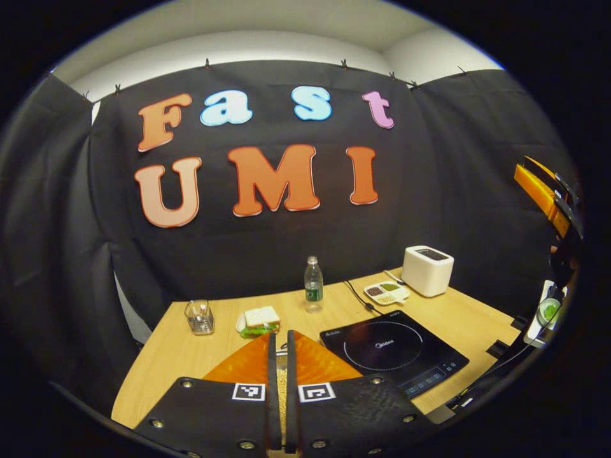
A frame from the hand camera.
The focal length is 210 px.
Q: Where along the depth axis is the spot at (295, 103), counting from the camera?
A: Approximately 78.0cm.
Q: Where along the depth axis is the spot at (416, 116), counting from the camera?
A: Approximately 92.7cm.
Q: Where along the depth axis is the spot at (157, 369), counting from the camera?
A: Approximately 29.5cm.
Q: Where along the depth axis is the spot at (419, 107), counting from the camera?
A: Approximately 92.1cm.
Q: Where along the depth axis is the spot at (219, 336), counting from the camera?
A: Approximately 50.9cm.
